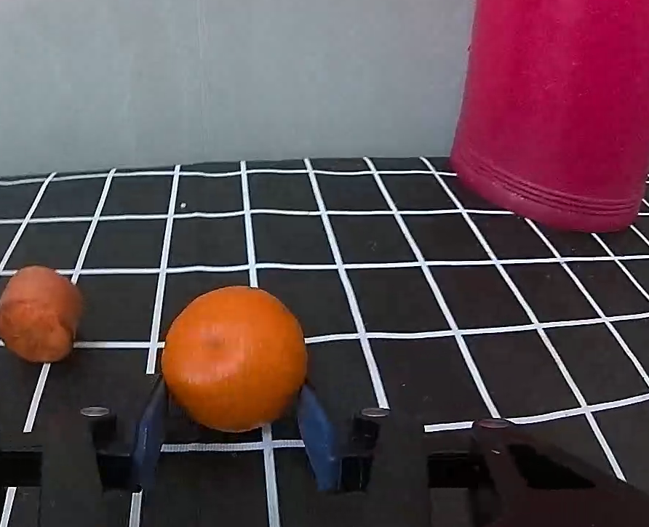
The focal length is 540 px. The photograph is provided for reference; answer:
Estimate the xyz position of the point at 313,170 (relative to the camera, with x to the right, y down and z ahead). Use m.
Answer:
(-0.006, -0.056, 0.323)

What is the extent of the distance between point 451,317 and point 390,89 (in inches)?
7.46

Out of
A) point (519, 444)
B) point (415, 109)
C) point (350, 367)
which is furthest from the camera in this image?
point (415, 109)

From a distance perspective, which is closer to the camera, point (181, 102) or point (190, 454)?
point (190, 454)

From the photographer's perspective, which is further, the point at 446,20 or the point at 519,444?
the point at 446,20

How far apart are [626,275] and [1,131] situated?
39.0cm

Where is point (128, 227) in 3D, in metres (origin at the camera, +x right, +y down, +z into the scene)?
(-0.096, -0.018, 0.256)

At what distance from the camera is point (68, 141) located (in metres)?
0.32

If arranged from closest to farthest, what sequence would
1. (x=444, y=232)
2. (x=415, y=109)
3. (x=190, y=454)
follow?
1. (x=190, y=454)
2. (x=444, y=232)
3. (x=415, y=109)

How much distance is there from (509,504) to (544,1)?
260 mm

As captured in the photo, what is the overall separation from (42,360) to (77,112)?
8.09 inches

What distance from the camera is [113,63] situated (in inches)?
12.01

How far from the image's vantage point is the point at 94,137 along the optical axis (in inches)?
12.85

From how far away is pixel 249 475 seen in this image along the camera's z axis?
15.1 cm

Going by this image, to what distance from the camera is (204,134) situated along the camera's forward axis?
34.2 cm

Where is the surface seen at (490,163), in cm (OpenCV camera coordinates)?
(9.9, -5.7, 30.7)

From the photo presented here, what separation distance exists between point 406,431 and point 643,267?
238mm

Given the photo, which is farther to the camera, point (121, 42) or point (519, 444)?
point (121, 42)

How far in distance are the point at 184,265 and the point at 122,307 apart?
3.7cm

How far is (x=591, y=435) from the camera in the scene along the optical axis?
171 millimetres

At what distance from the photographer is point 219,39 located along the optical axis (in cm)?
31.2

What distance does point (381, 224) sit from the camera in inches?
10.87

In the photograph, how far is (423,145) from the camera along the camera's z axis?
0.38 m
